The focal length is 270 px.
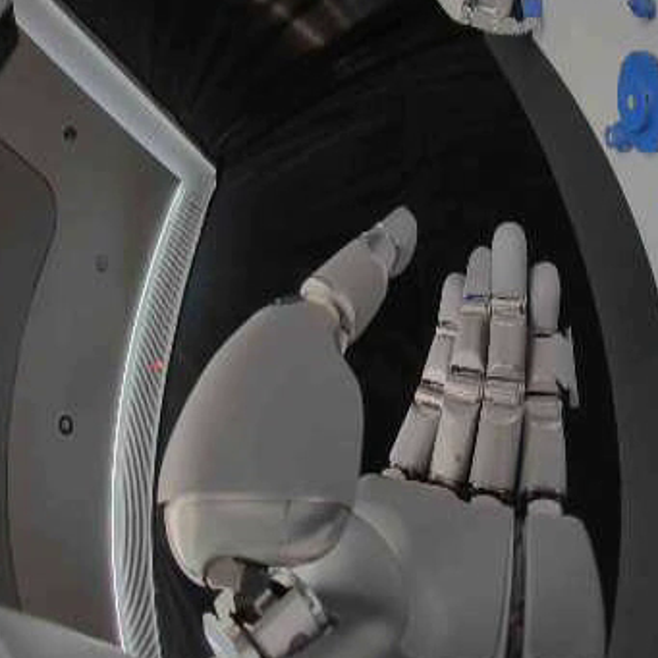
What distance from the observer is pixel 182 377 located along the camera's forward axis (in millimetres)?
1228

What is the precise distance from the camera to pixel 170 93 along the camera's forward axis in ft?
3.990

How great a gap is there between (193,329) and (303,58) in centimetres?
128.7

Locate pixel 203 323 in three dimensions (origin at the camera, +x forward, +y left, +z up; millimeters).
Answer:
(1236, 620, 22)

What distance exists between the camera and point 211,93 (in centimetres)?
127.2

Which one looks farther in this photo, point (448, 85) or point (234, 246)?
point (234, 246)

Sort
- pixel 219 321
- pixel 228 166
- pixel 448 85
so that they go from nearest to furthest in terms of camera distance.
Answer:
pixel 448 85 < pixel 219 321 < pixel 228 166

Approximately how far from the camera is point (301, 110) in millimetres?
1360

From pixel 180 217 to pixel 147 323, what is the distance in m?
0.575

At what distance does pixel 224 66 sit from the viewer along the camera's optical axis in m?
1.144

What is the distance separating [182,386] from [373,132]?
4.198ft

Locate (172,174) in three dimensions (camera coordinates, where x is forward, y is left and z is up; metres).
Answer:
(1.417, 1.007, 0.757)

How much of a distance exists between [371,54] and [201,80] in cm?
96.5

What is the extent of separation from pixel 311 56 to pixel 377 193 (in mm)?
911

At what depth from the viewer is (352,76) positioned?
1.206 metres

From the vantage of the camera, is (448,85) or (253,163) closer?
(448,85)

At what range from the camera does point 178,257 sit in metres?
1.469

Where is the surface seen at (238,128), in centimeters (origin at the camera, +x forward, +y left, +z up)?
(151.8, 63.4, 104.4)

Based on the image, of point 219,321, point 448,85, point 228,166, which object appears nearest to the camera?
point 448,85

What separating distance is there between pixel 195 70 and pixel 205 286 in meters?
0.993

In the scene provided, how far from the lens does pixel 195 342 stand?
4.046 ft

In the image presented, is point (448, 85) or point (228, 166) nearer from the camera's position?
point (448, 85)

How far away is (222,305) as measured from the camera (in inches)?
46.26
